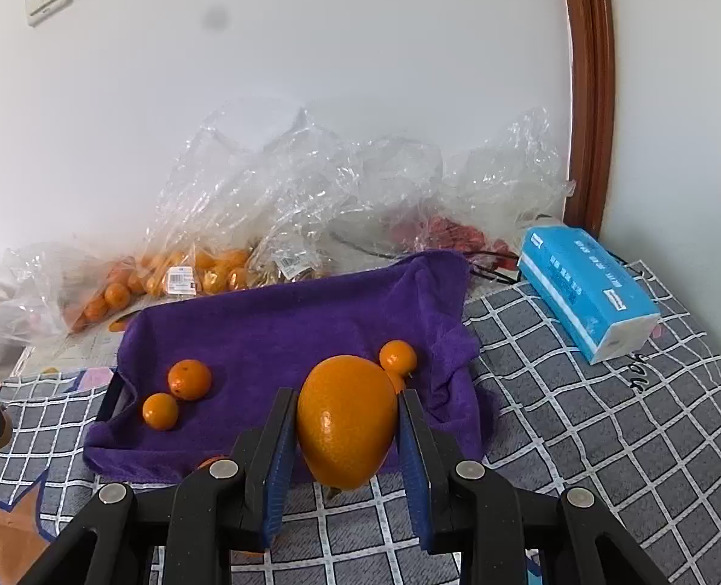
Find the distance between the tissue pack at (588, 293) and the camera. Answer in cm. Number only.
29.4
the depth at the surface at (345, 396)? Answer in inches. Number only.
4.0
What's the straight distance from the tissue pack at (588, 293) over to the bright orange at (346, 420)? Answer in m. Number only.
0.291
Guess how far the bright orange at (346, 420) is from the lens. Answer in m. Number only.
0.099
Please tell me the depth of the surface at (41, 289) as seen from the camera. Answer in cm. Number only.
32.0
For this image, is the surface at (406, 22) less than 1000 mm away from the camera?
Yes.
